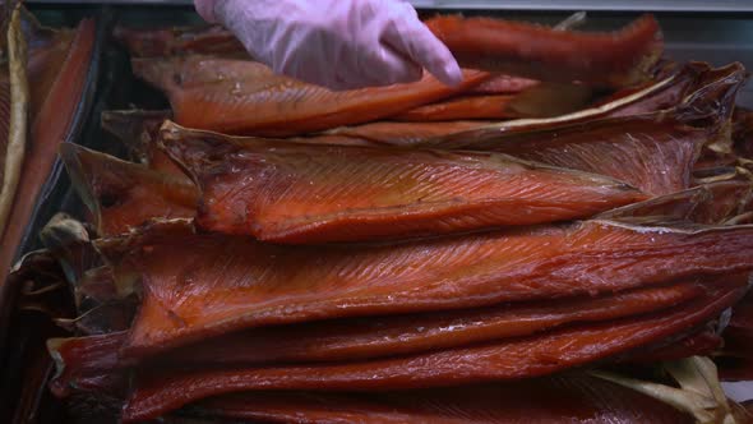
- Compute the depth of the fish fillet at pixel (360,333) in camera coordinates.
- Approx. 702mm
